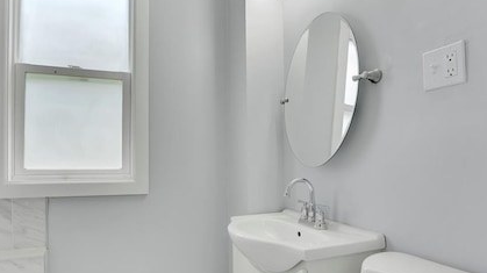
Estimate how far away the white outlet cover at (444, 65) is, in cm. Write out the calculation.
Edges: (464, 40), (424, 90)
Real size ≈ 19.1 cm
Size in pixels = √((464 − 424)² + (90 − 40)²) = 64 px
Focal length ≈ 320 px
Depth = focal length × real size ÷ size in pixels = 320 × 19.1 ÷ 64 = 95.5 cm
